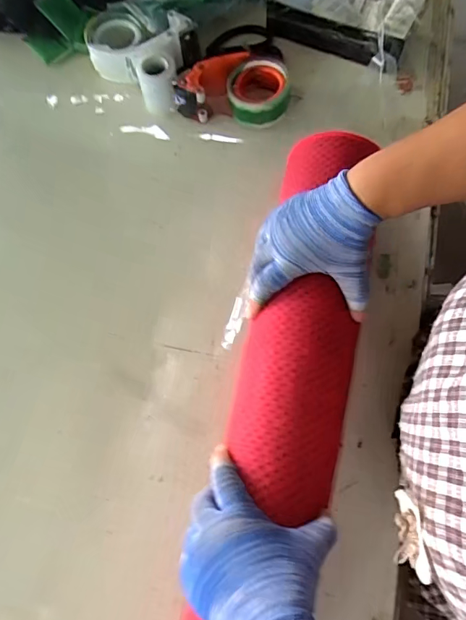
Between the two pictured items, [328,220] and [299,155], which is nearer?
[328,220]

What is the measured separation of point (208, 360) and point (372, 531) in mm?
254

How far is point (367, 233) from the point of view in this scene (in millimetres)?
391

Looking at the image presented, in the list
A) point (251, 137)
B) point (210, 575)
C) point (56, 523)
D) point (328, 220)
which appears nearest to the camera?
point (210, 575)

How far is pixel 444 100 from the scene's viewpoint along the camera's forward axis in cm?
61.7

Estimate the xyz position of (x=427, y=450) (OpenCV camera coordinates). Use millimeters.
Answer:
(115, 83, 256)

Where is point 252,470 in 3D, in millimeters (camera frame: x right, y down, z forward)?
(17, 140, 375)

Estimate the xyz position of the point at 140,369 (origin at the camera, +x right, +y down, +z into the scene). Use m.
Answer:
(-0.110, 0.071, 0.512)

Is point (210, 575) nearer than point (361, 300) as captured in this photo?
Yes

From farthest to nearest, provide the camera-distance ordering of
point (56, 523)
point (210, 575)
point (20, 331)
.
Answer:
point (20, 331)
point (56, 523)
point (210, 575)

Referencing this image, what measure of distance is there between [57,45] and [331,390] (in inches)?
24.41

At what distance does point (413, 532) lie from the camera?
24.8cm

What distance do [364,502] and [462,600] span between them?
266 millimetres

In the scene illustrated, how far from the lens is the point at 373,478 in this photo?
475mm

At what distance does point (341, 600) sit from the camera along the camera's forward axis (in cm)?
43.6

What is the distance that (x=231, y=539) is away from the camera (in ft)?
1.080

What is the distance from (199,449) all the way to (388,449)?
0.694ft

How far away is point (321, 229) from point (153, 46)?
355 mm

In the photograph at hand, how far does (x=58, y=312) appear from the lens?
0.531 metres

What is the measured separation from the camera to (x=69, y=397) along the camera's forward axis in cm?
50.1

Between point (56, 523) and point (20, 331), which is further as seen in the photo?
point (20, 331)

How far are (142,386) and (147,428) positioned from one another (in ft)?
0.158

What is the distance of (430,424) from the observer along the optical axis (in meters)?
0.261
